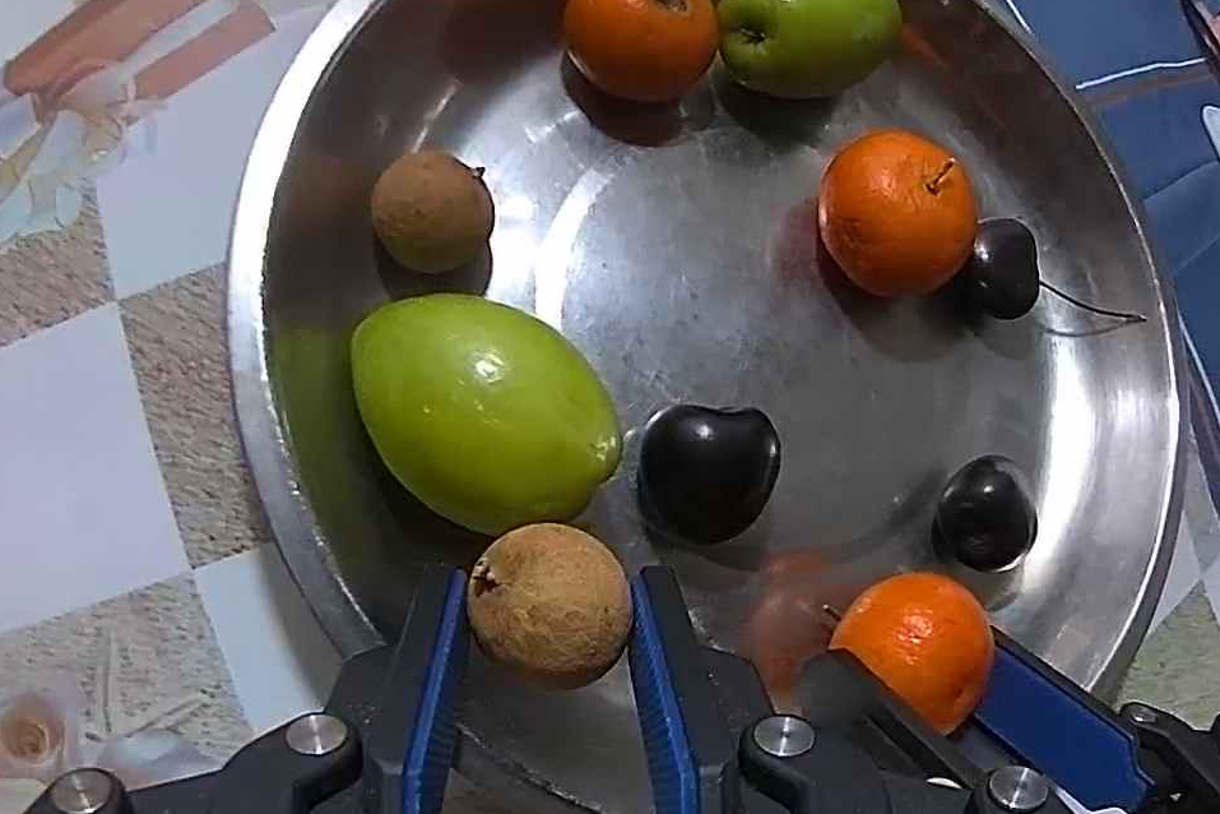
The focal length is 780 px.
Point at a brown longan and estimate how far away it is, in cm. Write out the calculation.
Pixel: (548, 602)
Edges: (550, 523), (550, 688)
Size in the image = 688 - 523 = 165 px
Real size: about 2.5 cm
Distance from the camera = focal length * real size / size in the image = 780 * 2.5 / 165 = 11.8 cm
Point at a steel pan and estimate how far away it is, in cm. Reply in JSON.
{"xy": [1149, 399], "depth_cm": 16.5}
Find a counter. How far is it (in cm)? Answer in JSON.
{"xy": [15, 453], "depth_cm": 14.4}
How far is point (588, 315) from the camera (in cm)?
17.2
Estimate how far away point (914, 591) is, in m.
0.14
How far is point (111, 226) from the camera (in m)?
0.16
